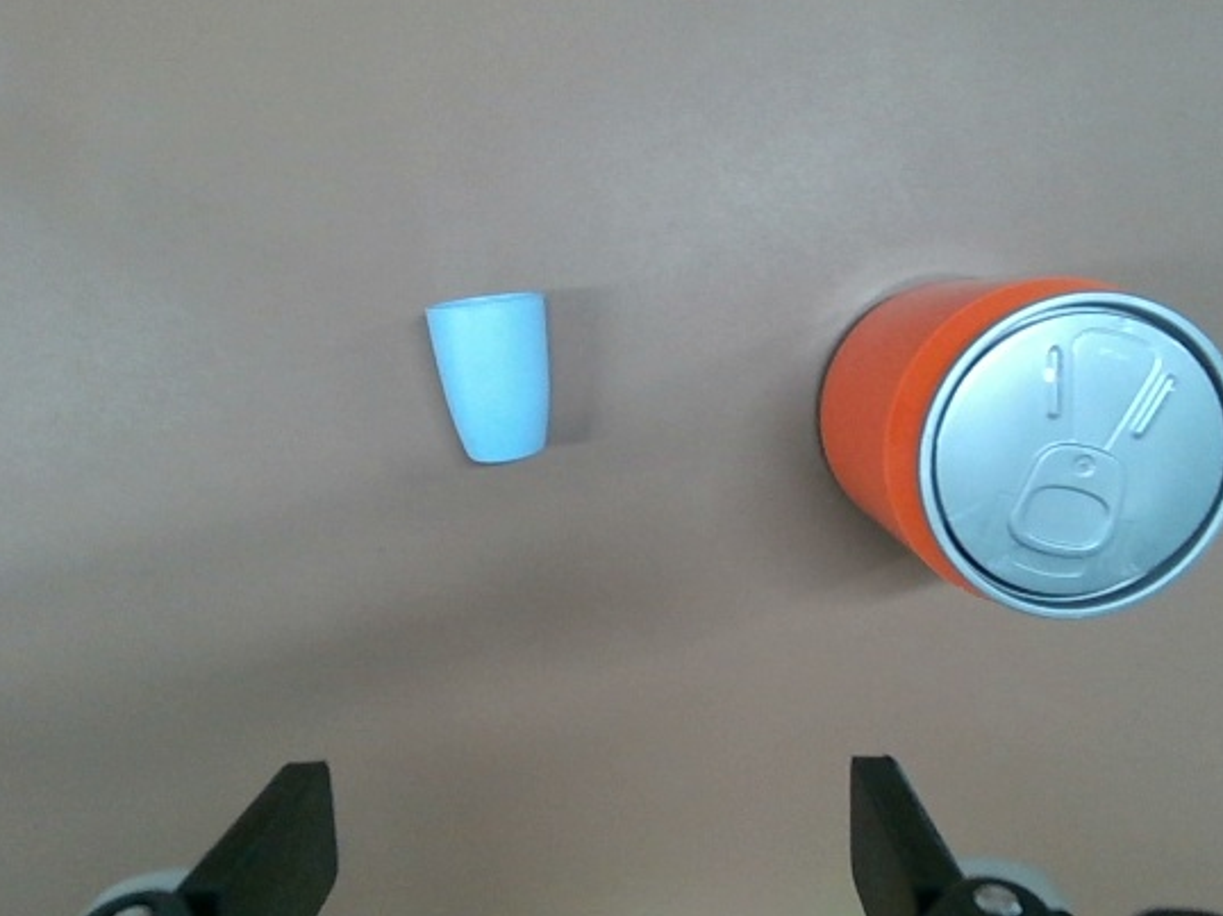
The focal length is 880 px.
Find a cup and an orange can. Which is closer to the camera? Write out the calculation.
Cup: pixel (492, 339), depth ≈ 55.9 cm
Orange can: pixel (1042, 430), depth ≈ 44.1 cm
Comparison: 44.1 < 55.9
Closer to the camera: orange can
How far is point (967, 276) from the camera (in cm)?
62.1
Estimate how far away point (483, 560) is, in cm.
65.5
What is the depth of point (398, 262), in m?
0.617
